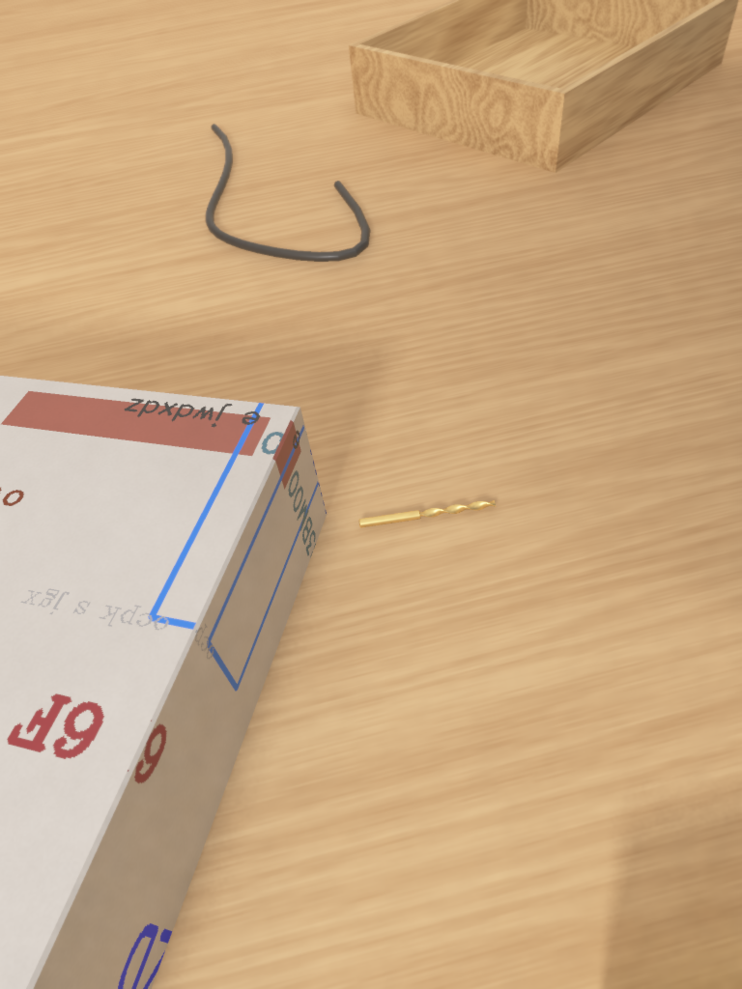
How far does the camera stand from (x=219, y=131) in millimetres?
464

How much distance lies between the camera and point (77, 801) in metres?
0.129

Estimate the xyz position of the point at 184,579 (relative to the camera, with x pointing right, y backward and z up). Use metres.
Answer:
(-0.046, -0.160, -0.021)

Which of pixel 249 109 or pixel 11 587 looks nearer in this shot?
pixel 11 587

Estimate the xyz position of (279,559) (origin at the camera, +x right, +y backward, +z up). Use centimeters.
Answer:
(-2.8, -19.7, -2.0)

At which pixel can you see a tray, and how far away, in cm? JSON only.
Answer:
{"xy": [539, 56], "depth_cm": 50.0}

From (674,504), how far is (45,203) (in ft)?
1.396

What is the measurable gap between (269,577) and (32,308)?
25.1 centimetres

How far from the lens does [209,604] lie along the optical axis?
15.5cm

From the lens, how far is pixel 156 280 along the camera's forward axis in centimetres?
35.4

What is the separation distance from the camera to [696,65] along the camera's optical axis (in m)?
0.439

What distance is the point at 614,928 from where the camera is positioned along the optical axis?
0.151m

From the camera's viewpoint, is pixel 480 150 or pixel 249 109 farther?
pixel 249 109

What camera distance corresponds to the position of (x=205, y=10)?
27.17 inches

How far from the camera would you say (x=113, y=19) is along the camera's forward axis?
70.2cm

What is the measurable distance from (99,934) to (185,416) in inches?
5.14

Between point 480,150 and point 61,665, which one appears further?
point 480,150
